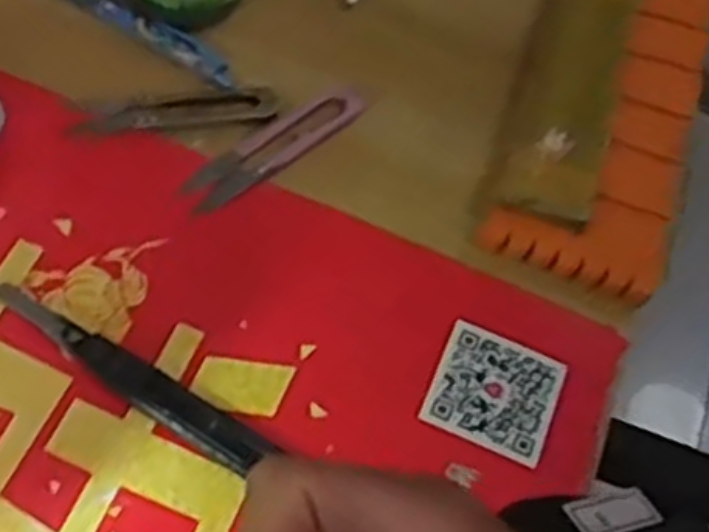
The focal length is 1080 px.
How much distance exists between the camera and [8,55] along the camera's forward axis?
20.49 inches

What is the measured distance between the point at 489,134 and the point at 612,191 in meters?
0.064

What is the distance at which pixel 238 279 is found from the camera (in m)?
0.472

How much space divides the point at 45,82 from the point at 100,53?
30mm

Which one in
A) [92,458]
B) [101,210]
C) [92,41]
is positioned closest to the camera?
[92,458]

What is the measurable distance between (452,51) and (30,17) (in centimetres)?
21.2

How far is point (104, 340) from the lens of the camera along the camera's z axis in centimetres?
44.2

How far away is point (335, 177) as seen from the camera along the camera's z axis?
19.80 inches

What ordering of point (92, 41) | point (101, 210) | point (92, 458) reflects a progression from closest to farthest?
point (92, 458) → point (101, 210) → point (92, 41)

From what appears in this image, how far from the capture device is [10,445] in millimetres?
419

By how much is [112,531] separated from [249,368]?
86mm

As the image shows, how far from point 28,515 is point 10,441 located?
3.1cm

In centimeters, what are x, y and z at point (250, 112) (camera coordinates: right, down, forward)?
(-5.0, -7.3, 51.2)

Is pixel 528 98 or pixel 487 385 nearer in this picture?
pixel 487 385

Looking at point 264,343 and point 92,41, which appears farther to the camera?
point 92,41

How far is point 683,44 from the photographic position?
1.882ft

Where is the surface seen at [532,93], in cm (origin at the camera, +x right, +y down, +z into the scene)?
(8.7, -8.4, 52.9)

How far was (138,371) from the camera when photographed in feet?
1.427

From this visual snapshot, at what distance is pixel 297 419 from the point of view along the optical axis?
445 mm

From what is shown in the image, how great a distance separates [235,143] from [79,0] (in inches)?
4.55

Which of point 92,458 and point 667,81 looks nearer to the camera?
point 92,458

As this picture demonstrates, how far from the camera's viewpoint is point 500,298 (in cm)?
48.7

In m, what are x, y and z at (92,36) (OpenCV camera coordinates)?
(-0.130, -0.114, 0.527)
